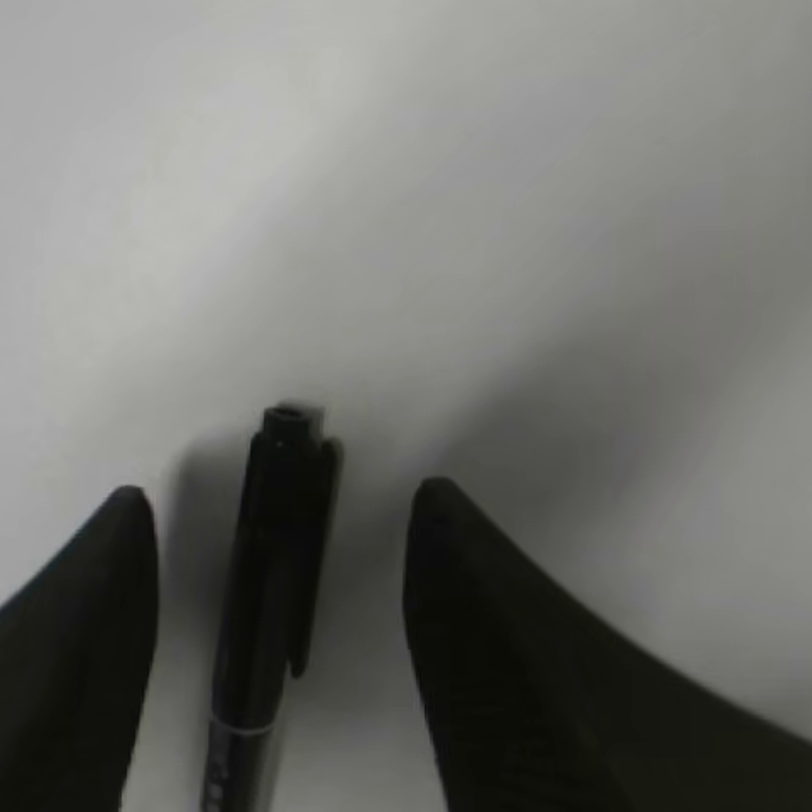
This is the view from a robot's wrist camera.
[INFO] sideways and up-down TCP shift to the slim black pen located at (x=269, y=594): 0.002 metres to the left, 0.011 metres down.
